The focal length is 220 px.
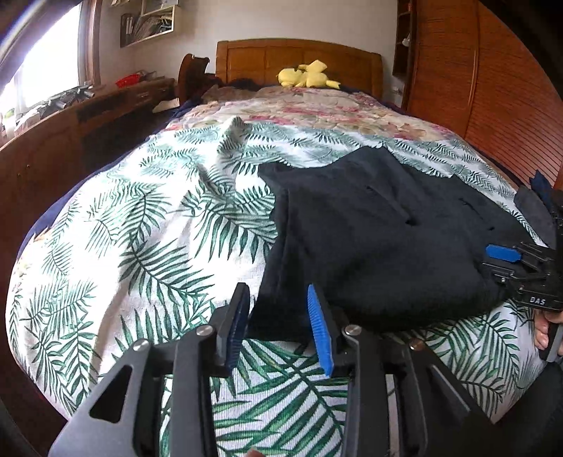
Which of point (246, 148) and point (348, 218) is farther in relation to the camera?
point (246, 148)

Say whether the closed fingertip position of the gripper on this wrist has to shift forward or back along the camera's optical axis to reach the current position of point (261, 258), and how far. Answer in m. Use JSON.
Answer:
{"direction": "forward", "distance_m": 0.059}

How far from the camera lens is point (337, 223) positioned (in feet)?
0.574

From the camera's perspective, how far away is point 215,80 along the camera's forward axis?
1267mm

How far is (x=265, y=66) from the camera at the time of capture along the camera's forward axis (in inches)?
53.97

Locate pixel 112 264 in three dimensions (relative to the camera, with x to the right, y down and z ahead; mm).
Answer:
(-170, 31, 172)

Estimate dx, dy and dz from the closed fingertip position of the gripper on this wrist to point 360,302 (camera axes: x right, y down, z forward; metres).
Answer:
(0.054, 0.011, 0.001)

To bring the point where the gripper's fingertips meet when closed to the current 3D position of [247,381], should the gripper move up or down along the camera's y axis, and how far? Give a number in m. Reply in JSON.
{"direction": "down", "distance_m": 0.058}

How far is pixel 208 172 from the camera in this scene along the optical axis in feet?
1.114

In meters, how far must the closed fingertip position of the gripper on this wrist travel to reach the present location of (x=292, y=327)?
0.025

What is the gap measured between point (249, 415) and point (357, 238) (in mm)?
148

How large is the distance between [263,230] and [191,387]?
0.187 m

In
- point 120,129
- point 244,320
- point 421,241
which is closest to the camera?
point 244,320

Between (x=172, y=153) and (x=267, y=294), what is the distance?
1.509 ft

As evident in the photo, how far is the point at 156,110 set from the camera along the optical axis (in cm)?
116.3

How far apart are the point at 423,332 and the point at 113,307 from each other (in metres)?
0.264

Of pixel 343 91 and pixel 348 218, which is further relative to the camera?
pixel 343 91

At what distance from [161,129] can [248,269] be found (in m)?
0.792

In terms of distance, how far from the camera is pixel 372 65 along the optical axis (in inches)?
53.30

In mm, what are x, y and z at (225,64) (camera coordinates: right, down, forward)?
(-439, -1401, 1338)

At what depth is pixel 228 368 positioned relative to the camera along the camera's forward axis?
2.44 inches

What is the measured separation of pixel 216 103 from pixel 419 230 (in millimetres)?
1213

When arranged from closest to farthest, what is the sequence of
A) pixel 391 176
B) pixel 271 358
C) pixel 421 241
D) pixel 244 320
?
pixel 244 320, pixel 271 358, pixel 421 241, pixel 391 176

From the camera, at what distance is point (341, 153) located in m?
0.464

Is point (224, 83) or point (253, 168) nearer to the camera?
point (253, 168)

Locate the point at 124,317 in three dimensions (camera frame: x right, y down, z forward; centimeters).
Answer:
(-12.9, 7.0, 13.7)

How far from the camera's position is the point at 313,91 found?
1.267m
